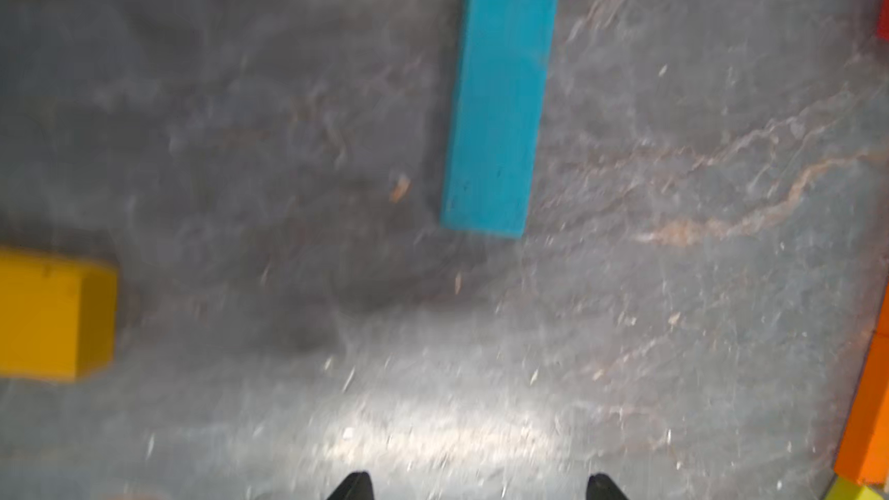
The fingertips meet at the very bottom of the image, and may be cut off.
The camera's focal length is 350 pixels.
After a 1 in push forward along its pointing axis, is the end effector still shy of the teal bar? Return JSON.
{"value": true}

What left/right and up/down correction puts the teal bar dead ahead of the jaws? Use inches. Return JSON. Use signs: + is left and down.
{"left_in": 0, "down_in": -3}

